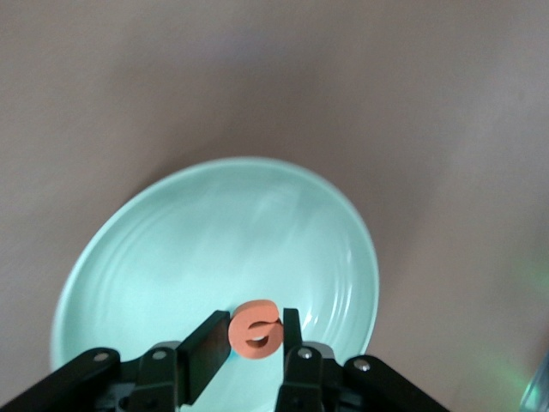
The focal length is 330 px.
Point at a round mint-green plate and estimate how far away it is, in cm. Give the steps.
Position in the image: (229, 232)
Edge pixels: (75, 264), (374, 258)
Size in pixels = √((374 - 75)² + (264 - 258)²) = 299 px
Real size ≈ 18.0 cm
Depth = focal length · real size / size in pixels = 330 · 18.0 / 299 = 19.9 cm
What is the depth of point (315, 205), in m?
0.218
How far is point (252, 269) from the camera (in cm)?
22.0
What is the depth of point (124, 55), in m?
0.175
